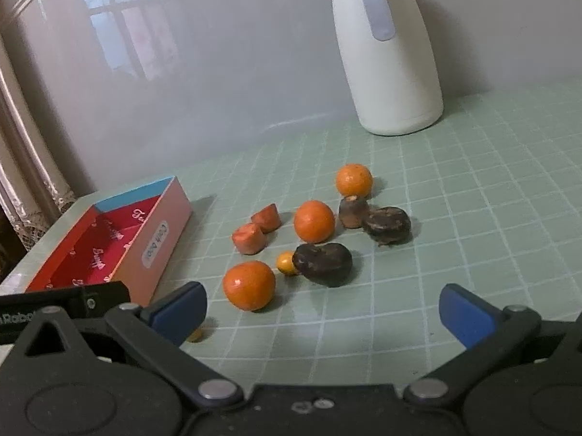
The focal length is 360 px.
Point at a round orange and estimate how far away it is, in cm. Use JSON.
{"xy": [248, 283], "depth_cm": 26.1}
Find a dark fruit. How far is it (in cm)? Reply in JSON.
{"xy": [326, 264], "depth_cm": 26.5}
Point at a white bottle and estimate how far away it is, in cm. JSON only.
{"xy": [387, 79], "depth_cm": 43.3}
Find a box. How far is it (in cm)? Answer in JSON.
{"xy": [120, 231], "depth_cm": 48.4}
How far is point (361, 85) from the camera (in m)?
0.46
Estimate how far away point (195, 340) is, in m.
0.26
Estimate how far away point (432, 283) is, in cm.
24.8
